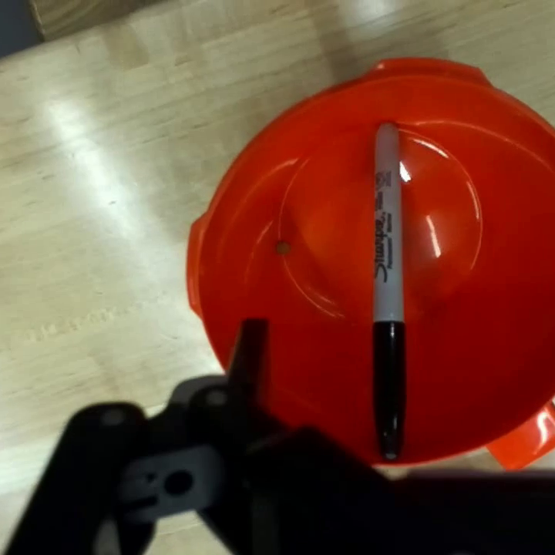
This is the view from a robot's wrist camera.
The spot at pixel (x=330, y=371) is 0.038 m above the table.
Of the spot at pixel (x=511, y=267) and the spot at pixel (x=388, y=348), the spot at pixel (x=511, y=267) is lower.
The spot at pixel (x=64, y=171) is 0.000 m above the table.
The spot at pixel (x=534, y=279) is 0.043 m above the table.
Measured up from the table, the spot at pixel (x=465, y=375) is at 0.047 m.
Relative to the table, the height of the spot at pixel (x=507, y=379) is 0.062 m.
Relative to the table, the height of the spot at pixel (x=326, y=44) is 0.000 m.
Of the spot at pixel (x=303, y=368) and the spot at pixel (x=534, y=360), the spot at pixel (x=303, y=368) is lower.
